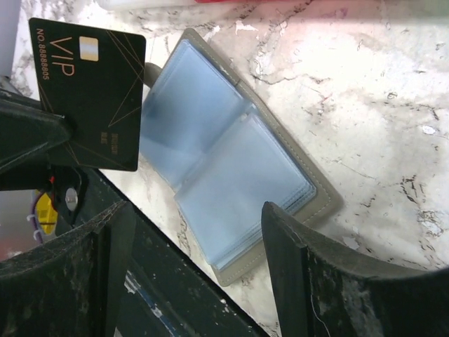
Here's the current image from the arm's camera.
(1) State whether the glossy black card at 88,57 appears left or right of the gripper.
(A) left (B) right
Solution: (A) left
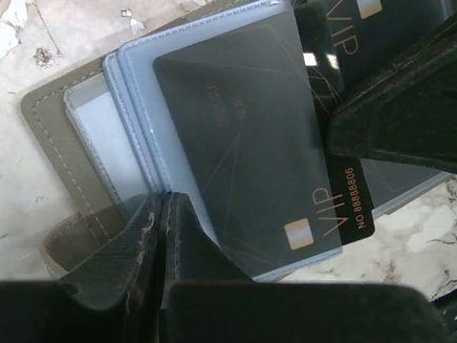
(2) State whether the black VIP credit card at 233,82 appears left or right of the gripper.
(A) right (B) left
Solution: (A) right
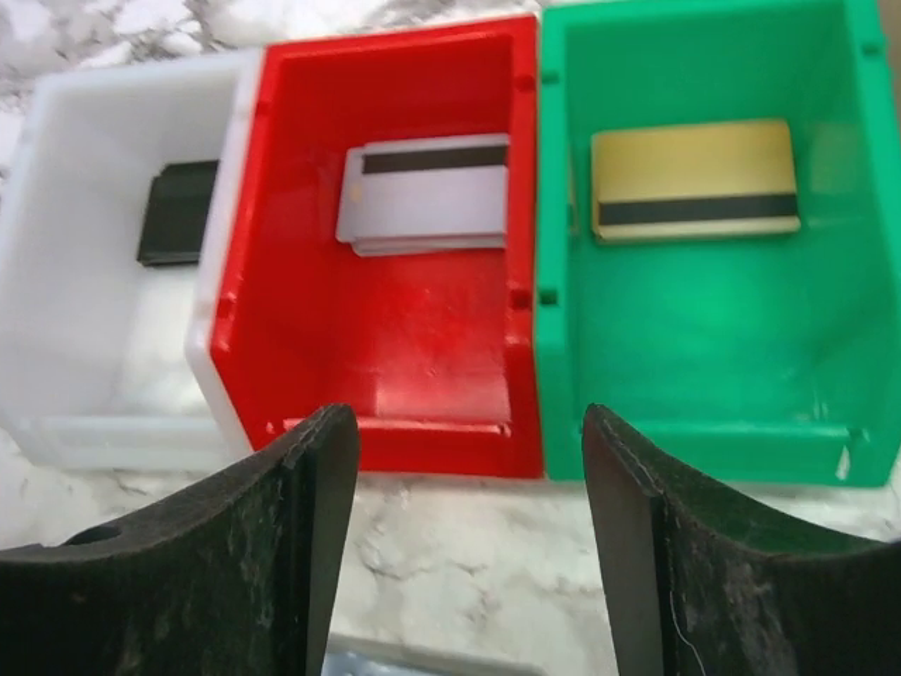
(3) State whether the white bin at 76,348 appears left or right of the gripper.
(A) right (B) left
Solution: (B) left
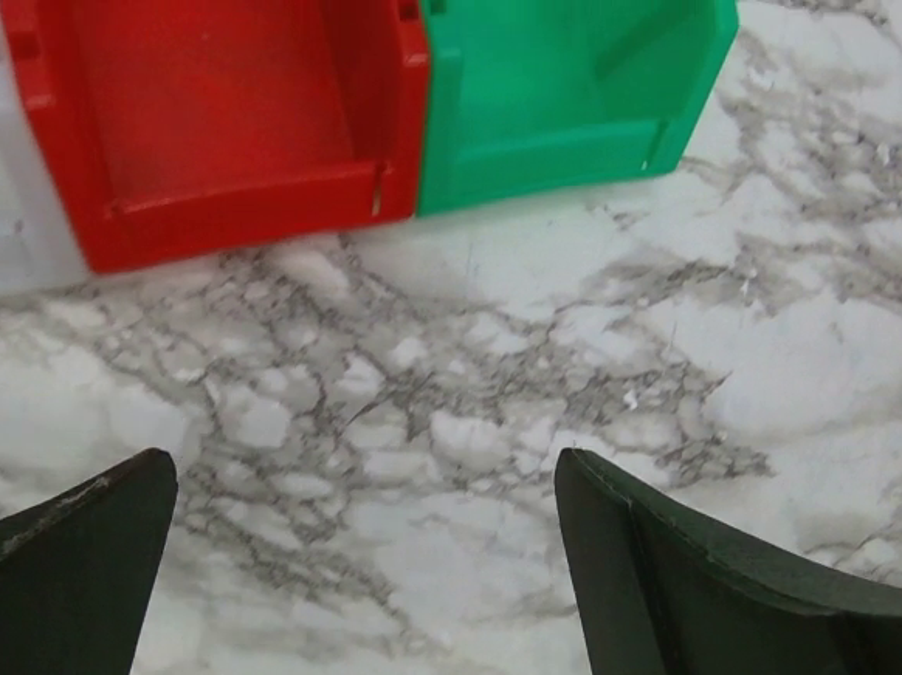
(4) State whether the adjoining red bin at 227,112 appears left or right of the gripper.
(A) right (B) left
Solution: (B) left
